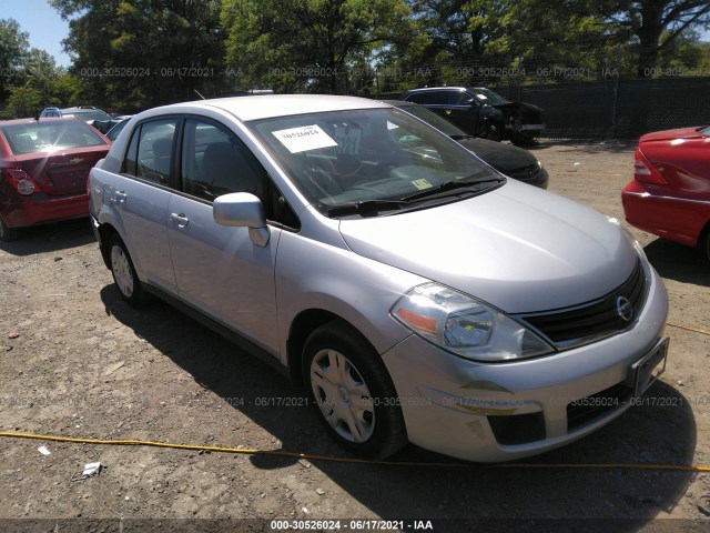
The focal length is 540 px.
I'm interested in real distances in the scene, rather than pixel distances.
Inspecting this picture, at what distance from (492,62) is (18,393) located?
27.6 metres

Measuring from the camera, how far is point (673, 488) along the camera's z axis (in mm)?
2395

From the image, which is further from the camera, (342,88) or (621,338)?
(342,88)

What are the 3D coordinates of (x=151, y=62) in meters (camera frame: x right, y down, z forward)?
(-12.85, -12.85, 34.00)

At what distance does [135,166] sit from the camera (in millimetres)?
4230

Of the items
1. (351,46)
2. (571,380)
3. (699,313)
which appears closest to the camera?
(571,380)

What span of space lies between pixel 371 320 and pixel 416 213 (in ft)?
2.35

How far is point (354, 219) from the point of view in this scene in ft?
8.64

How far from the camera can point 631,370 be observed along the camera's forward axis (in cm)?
231

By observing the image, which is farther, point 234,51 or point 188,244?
point 234,51

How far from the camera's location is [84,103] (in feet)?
134

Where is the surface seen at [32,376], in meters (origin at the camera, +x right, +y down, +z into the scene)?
(-2.28, 0.78, 3.81)

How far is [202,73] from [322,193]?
1426 inches

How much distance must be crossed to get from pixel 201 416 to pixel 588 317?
221 cm

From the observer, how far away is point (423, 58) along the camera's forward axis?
30.5 metres

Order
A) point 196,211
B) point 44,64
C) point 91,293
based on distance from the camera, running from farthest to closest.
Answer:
point 44,64 > point 91,293 > point 196,211

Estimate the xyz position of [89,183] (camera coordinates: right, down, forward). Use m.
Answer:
(-2.44, -0.76, 4.95)

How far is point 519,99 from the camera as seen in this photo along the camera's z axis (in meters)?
16.9

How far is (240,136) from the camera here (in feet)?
10.0

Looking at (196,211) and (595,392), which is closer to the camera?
(595,392)

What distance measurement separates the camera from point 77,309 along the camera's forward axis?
491cm

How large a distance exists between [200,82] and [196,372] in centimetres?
3649

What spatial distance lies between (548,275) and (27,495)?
270 cm
